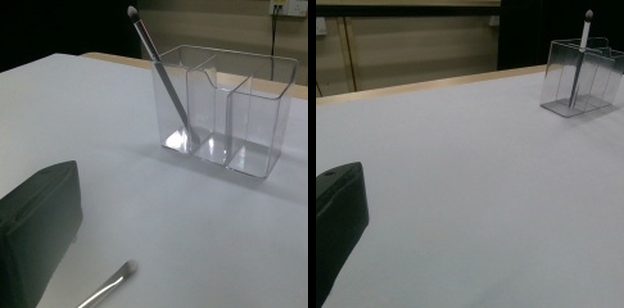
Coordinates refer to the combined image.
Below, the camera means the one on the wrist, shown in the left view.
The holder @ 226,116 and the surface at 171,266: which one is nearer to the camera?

surface at 171,266

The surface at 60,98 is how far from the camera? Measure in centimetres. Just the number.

46.7

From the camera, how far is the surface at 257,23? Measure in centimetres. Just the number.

136.0

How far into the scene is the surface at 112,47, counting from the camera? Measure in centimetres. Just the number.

135.7

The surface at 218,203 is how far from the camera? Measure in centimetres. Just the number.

24.3

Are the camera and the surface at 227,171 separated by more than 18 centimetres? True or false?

true

